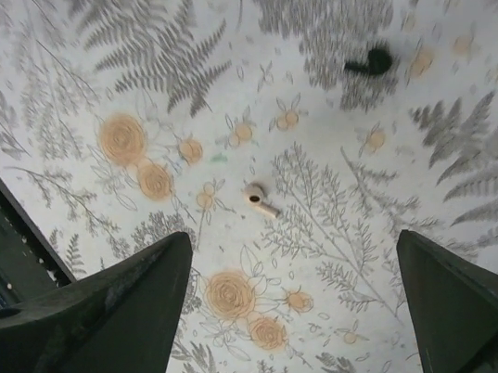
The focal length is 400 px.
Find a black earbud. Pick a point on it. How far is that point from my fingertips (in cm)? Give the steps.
Where the fingertips would meet: pixel (293, 239), depth ≈ 14.9 cm
Black earbud: pixel (370, 61), depth ≈ 26.0 cm
Ahead = object depth − fingertip depth = 26.0 − 14.9 = 11.1 cm
Right of the fingertips ≈ 4.9 cm
Down from the fingertips ≈ -10.2 cm
Straight-line distance = √(ahead² + right² + down²) = √(11.1² + 4.9² + (-10.2)²) = 15.9 cm
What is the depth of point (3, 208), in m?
0.342
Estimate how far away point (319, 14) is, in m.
0.268
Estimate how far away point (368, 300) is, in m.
0.295
